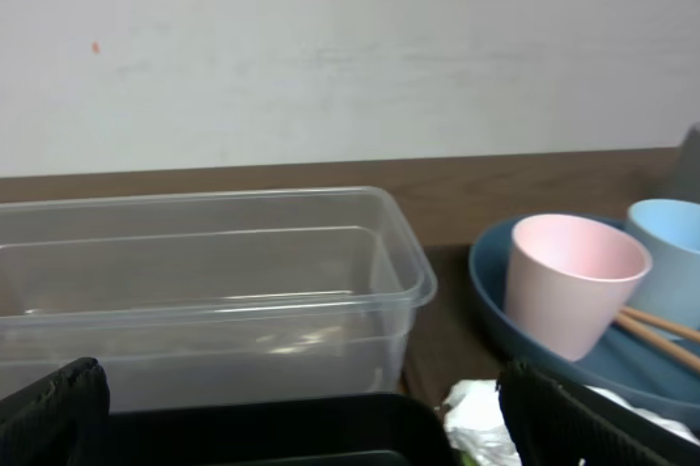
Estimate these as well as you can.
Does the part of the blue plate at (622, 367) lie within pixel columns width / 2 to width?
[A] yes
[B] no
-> [A] yes
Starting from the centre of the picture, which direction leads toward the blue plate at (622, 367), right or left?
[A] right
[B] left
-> [A] right
